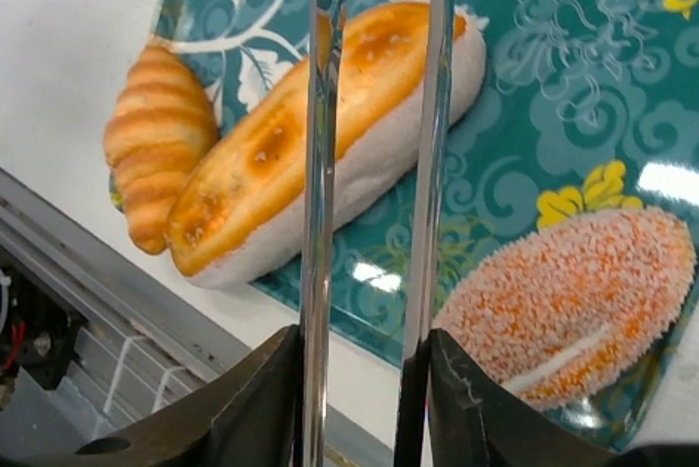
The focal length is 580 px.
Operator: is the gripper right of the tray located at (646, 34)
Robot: No.
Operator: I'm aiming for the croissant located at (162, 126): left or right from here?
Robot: The croissant located at (162, 126)? left.
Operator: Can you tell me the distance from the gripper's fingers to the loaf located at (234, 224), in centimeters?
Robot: 16.4 cm.
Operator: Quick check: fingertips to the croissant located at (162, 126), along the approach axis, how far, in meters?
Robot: 0.200 m.
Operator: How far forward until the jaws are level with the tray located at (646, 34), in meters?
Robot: 0.148 m ahead.
